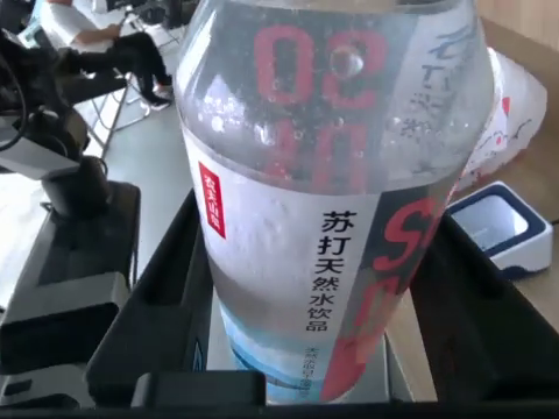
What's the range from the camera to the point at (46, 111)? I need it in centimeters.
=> Its depth is about 47.5 centimeters.
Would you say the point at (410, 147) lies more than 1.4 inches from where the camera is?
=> Yes.
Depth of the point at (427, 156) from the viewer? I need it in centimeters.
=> Estimated at 6.5 centimeters.
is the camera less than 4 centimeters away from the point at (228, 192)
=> No.
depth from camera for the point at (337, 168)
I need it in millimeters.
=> Somewhere near 62 millimeters.
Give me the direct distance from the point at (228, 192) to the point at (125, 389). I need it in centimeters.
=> Just about 3.9 centimeters.
